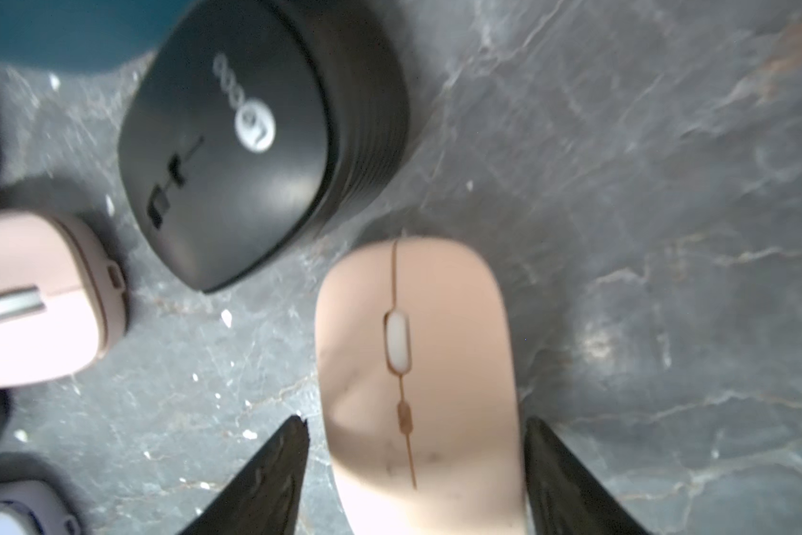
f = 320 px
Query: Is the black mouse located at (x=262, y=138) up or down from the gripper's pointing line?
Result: Up.
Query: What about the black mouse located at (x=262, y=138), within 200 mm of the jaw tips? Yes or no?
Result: Yes.
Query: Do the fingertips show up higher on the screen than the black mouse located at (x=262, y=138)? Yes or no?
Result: No.
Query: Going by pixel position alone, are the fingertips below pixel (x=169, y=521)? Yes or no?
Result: No.
